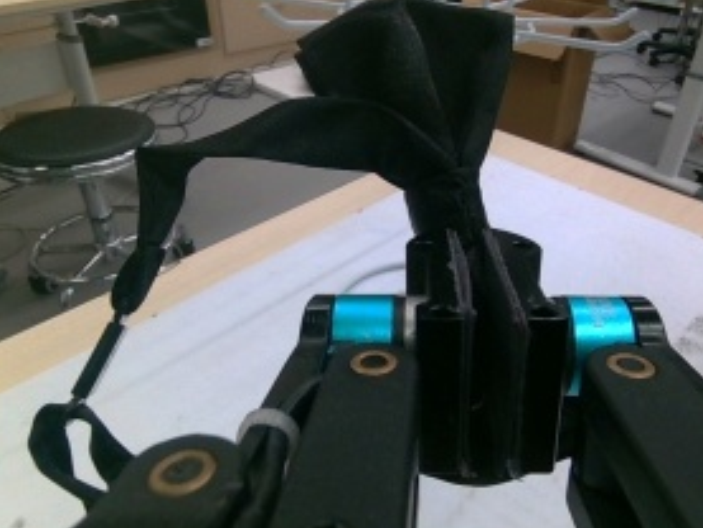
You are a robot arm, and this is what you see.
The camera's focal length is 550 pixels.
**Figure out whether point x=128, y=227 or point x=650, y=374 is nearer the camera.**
Point x=650, y=374

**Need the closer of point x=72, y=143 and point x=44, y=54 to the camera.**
Point x=72, y=143

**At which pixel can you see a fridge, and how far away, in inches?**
No fridge visible

